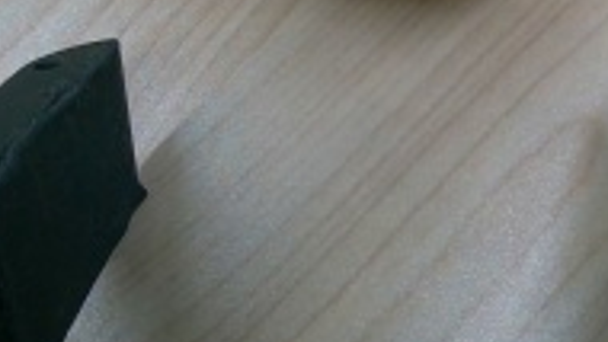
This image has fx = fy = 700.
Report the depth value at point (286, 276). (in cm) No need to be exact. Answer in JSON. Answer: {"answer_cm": 11}
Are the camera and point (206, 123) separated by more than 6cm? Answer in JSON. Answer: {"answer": true}
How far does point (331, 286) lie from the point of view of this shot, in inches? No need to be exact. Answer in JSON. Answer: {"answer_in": 4}
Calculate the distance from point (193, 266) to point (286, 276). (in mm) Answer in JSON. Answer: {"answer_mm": 15}
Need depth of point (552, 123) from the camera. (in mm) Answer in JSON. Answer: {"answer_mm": 117}
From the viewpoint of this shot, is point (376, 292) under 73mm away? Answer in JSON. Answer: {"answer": false}
